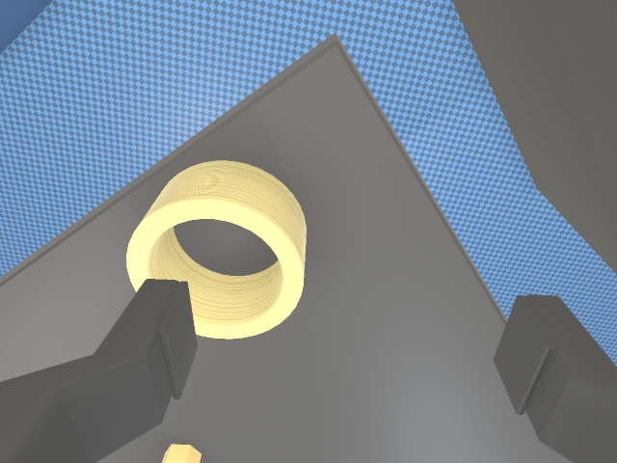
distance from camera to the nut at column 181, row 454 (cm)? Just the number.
40.6

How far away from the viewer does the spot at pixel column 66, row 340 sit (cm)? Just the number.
34.0

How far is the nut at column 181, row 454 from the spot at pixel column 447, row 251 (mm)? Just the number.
317

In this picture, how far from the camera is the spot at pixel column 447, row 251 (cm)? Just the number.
28.3

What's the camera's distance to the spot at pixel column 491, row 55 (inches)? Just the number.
30.1

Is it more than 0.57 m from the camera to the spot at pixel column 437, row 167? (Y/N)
Y

